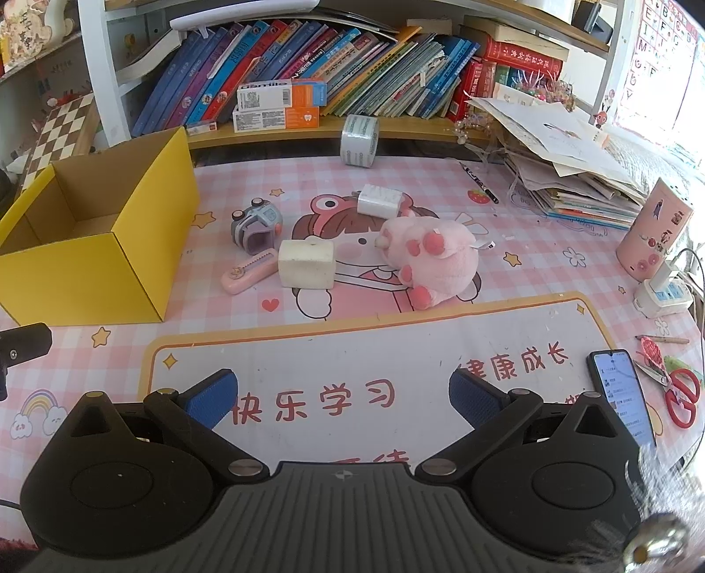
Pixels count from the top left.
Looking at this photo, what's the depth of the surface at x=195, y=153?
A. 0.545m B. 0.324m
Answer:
A.
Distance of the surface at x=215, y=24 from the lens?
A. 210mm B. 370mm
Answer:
B.
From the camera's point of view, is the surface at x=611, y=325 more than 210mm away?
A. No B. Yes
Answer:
B.
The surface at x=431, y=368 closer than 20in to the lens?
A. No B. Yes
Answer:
B.
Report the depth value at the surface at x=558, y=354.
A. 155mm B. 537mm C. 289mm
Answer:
C.
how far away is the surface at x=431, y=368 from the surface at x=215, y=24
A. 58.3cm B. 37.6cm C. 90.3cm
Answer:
A.
